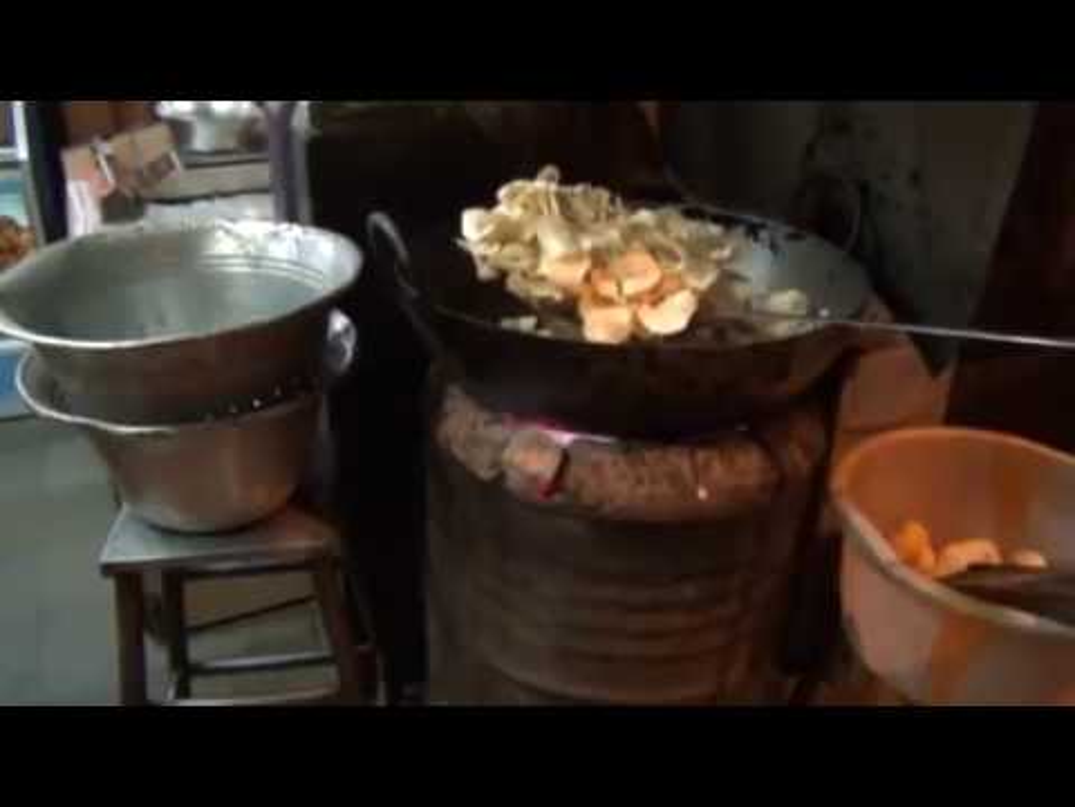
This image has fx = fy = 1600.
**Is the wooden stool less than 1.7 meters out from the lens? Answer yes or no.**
no

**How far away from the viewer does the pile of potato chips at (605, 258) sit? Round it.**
2.2 meters

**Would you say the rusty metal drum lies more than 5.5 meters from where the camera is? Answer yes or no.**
no

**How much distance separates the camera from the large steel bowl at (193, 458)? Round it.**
2.2 meters

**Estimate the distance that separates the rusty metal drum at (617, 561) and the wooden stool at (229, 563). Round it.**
0.6 meters

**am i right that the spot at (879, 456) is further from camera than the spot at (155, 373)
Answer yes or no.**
yes

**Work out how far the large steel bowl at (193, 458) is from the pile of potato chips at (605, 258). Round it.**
0.6 meters

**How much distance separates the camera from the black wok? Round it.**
2.1 meters

